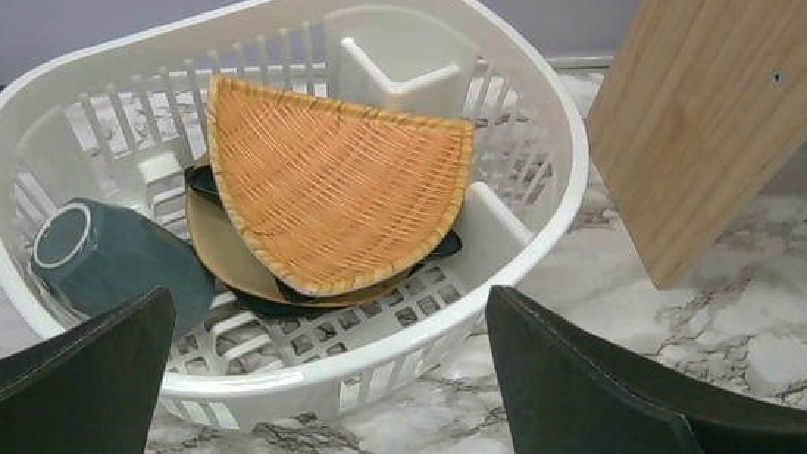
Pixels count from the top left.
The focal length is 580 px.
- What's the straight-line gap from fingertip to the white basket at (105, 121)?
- 40.3 centimetres.
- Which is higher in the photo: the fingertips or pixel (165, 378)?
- The fingertips.
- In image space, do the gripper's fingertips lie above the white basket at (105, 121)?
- No.
